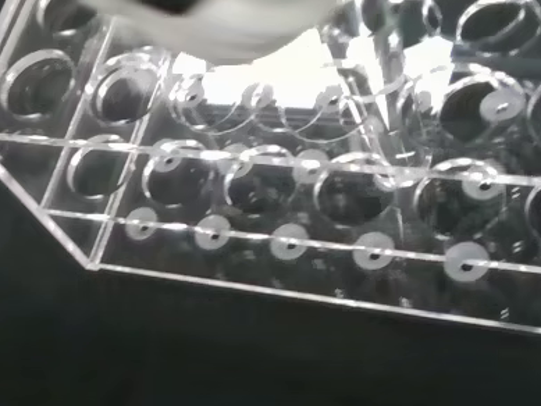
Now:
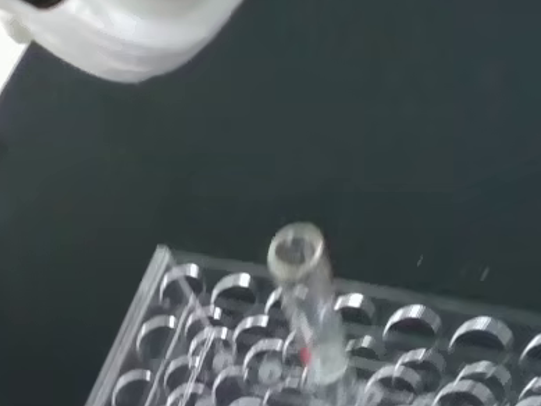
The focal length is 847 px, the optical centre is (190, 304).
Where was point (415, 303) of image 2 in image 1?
out of view
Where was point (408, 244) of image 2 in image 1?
out of view
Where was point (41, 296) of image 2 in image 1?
out of view
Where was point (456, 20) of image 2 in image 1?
out of view
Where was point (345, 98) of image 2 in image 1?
out of view
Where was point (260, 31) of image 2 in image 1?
out of view
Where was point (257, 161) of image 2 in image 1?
out of view
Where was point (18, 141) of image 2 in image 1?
out of view
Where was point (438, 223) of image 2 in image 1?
out of view
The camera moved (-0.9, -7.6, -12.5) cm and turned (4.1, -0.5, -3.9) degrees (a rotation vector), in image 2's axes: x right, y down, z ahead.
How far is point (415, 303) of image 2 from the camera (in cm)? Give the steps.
Same point in image 1: out of view, so can't triangulate
Estimated depth ≈ 38.8 cm
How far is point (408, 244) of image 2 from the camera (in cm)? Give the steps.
Same point in image 1: out of view, so can't triangulate
Estimated depth ≈ 40.9 cm
